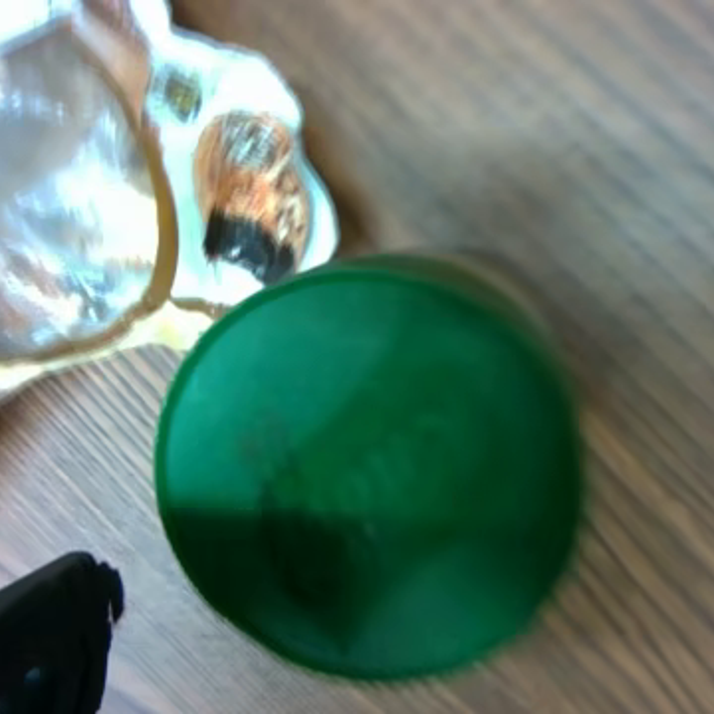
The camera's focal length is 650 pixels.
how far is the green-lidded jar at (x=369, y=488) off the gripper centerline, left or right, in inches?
0.4 inches left.
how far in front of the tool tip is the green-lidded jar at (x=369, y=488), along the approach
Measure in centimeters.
Approximately 0.6 centimeters.
